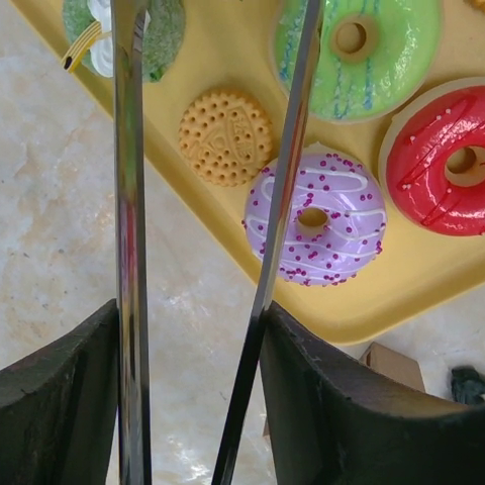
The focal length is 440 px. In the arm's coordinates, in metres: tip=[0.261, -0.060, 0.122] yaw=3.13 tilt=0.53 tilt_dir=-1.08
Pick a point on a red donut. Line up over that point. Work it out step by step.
Red donut: pixel (478, 113)
Spot straight below the gripper: (238, 225)
Error right in the picture ≈ 0.093 m
Error up in the picture ≈ 0.060 m
Picture right, in the arm's axes = (cos(yaw), sin(yaw)) = (cos(3.13), sin(3.13)) = (-1.000, 0.012)
Picture up, in the arm's axes = (-sin(yaw), cos(yaw)) = (-0.012, -1.000)
Move = error right × picture right + error up × picture up = 0.093 × (-1.000, 0.012) + 0.060 × (-0.012, -1.000) = (-0.094, -0.059) m
Target = tip + move = (0.261, -0.060) + (-0.094, -0.059) = (0.167, -0.119) m
Distance to move = √((-0.094)² + (-0.059)²) = 0.111 m
Lined up before the move (within 0.02 m)? 0.111 ≥ 0.02, so no
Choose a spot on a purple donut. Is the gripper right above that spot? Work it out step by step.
Purple donut: pixel (337, 217)
Spot straight below the gripper: (238, 225)
Error right in the picture ≈ 0.047 m
Error up in the picture ≈ 0.011 m
Picture right, in the arm's axes = (cos(yaw), sin(yaw)) = (cos(3.13), sin(3.13)) = (-1.000, 0.012)
Picture up, in the arm's axes = (-sin(yaw), cos(yaw)) = (-0.012, -1.000)
Move = error right × picture right + error up × picture up = 0.047 × (-1.000, 0.012) + 0.011 × (-0.012, -1.000) = (-0.047, -0.010) m
Target = tip + move = (0.261, -0.060) + (-0.047, -0.010) = (0.214, -0.070) m
Distance to move = √((-0.047)² + (-0.010)²) = 0.048 m
Lined up (within 0.02 m)? 0.048 ≥ 0.02, so no
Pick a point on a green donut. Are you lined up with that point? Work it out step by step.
Green donut: pixel (365, 85)
Spot straight below the gripper: (238, 225)
Error right in the picture ≈ 0.050 m
Error up in the picture ≈ 0.069 m
Picture right, in the arm's axes = (cos(yaw), sin(yaw)) = (cos(3.13), sin(3.13)) = (-1.000, 0.012)
Picture up, in the arm's axes = (-sin(yaw), cos(yaw)) = (-0.012, -1.000)
Move = error right × picture right + error up × picture up = 0.050 × (-1.000, 0.012) + 0.069 × (-0.012, -1.000) = (-0.051, -0.068) m
Target = tip + move = (0.261, -0.060) + (-0.051, -0.068) = (0.210, -0.128) m
Distance to move = √((-0.051)² + (-0.068)²) = 0.085 m
Lined up (within 0.02 m)? 0.085 ≥ 0.02, so no
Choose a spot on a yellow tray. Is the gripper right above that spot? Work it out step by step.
Yellow tray: pixel (430, 267)
Spot straight below the gripper: (238, 225)
Error right in the picture ≈ 0.099 m
Error up in the picture ≈ -0.022 m
Picture right, in the arm's axes = (cos(yaw), sin(yaw)) = (cos(3.13), sin(3.13)) = (-1.000, 0.012)
Picture up, in the arm's axes = (-sin(yaw), cos(yaw)) = (-0.012, -1.000)
Move = error right × picture right + error up × picture up = 0.099 × (-1.000, 0.012) + (-0.022) × (-0.012, -1.000) = (-0.099, 0.023) m
Target = tip + move = (0.261, -0.060) + (-0.099, 0.023) = (0.162, -0.037) m
Distance to move = √((-0.099)² + 0.023²) = 0.102 m
Lined up (within 0.02 m)? 0.102 ≥ 0.02, so no
